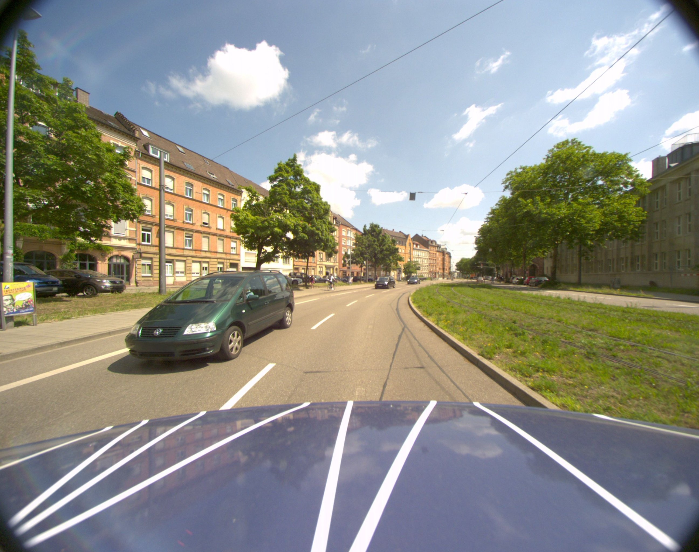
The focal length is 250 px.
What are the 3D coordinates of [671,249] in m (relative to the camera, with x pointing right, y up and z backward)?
(33.66, 3.07, -25.72)

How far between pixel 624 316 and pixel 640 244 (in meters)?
34.4

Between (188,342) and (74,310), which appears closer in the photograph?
(188,342)

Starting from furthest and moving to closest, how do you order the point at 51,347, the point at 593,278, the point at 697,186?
the point at 593,278 > the point at 697,186 > the point at 51,347

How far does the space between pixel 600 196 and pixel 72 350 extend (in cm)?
4482

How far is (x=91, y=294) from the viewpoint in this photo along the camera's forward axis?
14.1 m

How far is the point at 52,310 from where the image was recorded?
990 cm

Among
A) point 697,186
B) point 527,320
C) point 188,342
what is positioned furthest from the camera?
point 697,186

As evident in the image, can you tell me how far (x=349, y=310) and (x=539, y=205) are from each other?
25.3 meters

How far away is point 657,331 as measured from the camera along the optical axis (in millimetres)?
6502

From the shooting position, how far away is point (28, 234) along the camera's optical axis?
19172 mm

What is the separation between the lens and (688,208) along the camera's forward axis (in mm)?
23795

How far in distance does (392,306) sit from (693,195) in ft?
108

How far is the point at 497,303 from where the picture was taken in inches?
488

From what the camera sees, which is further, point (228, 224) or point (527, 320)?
point (228, 224)

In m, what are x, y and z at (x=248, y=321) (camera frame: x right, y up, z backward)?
(-2.19, -0.90, -5.23)

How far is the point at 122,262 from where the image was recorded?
25761 millimetres

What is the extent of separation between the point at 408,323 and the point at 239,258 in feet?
120

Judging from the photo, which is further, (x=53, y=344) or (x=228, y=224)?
(x=228, y=224)

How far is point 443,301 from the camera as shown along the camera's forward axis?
14063 mm

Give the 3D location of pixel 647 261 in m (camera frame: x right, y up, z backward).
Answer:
(34.99, 2.07, -28.96)

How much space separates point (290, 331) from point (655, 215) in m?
42.9

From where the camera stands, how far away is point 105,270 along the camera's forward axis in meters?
24.3
